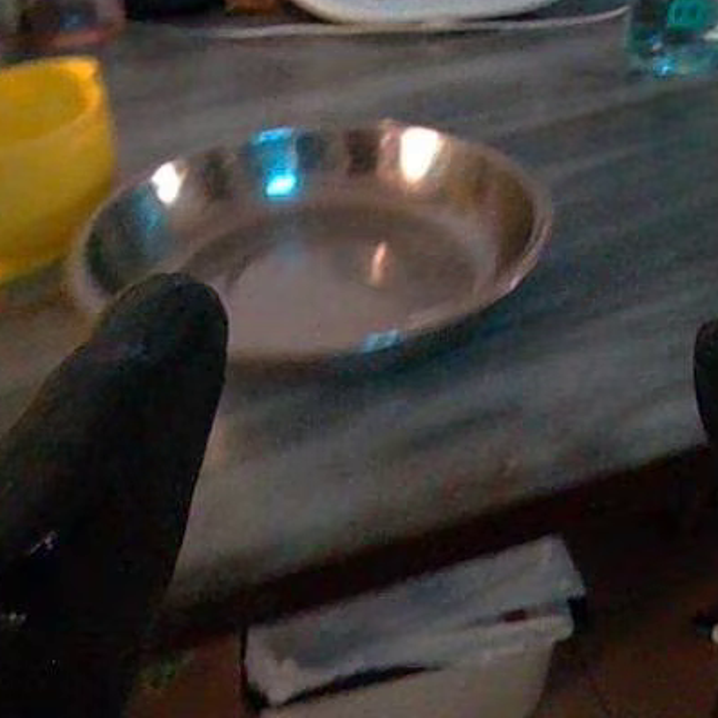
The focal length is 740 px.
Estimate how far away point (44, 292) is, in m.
0.266
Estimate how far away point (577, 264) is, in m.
0.267
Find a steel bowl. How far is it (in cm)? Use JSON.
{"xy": [348, 246], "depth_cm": 28.1}
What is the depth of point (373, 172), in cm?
30.3
